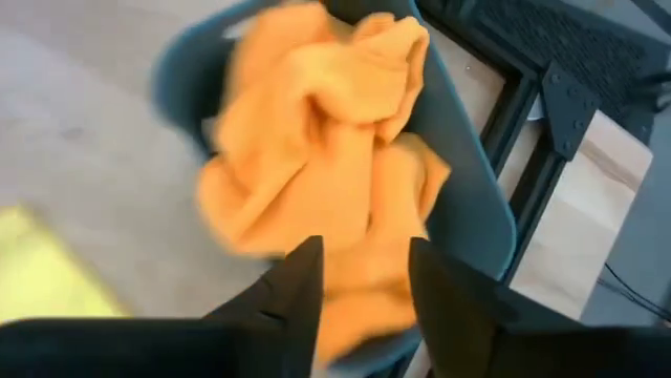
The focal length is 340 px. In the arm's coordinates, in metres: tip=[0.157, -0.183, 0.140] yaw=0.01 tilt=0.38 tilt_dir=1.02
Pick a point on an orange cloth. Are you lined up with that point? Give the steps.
Orange cloth: pixel (314, 180)
Where the gripper would land: (330, 222)
Error right in the picture ≈ -0.008 m
Error up in the picture ≈ 0.022 m
Picture right, in the arm's axes = (cos(yaw), sin(yaw)) = (cos(0.01), sin(0.01)) = (1.000, 0.010)
Picture up, in the arm's axes = (-sin(yaw), cos(yaw)) = (-0.010, 1.000)
Move = error right · picture right + error up · picture up = -0.008 · (1.000, 0.010) + 0.022 · (-0.010, 1.000) = (-0.008, 0.022) m
New position = tip + move = (0.157, -0.183) + (-0.008, 0.022) = (0.149, -0.161) m
Distance to move = √((-0.008)² + 0.022²) = 0.023 m
Lined up (within 0.02 m)? 0.023 ≥ 0.02, so no
